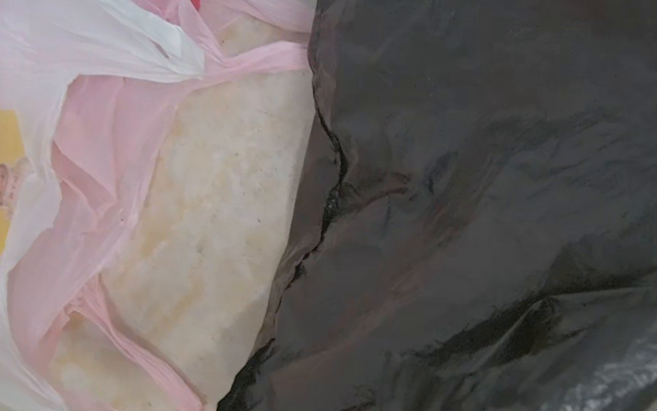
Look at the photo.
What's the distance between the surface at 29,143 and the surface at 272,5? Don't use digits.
nineteen centimetres

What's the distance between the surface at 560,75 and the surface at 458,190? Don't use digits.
seven centimetres

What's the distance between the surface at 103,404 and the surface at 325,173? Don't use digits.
twenty-five centimetres

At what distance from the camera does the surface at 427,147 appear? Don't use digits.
twenty-six centimetres

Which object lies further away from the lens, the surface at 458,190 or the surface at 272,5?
the surface at 272,5

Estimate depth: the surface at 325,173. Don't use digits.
thirty-two centimetres

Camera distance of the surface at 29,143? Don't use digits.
thirty-five centimetres

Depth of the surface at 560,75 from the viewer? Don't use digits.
twenty-four centimetres

